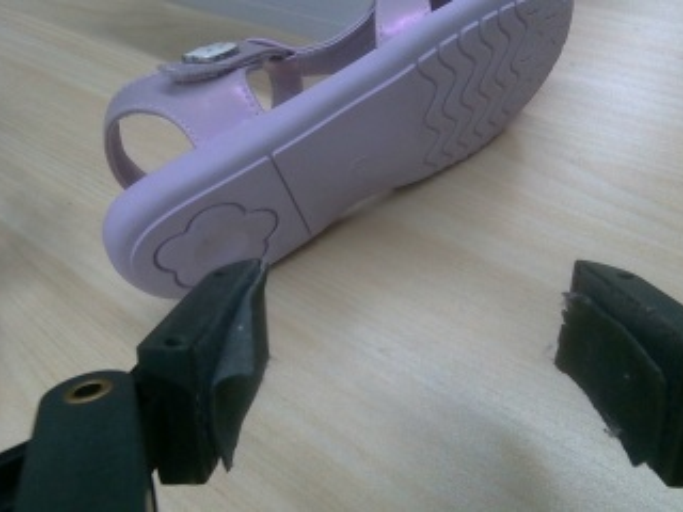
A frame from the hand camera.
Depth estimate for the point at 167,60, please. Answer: 27cm
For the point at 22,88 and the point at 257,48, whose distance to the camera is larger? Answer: the point at 22,88
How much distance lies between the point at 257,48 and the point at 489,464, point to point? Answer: 14cm
